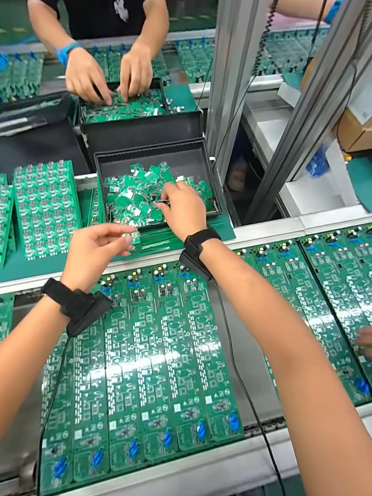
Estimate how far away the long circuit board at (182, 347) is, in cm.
36.0
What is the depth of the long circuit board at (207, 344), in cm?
36.2
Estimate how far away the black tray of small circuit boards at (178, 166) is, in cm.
44.0
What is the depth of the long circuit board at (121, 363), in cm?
35.0
